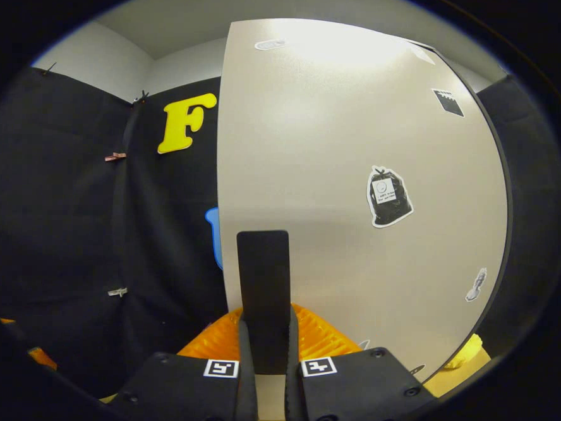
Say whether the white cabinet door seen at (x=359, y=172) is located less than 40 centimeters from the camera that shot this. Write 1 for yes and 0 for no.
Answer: 1
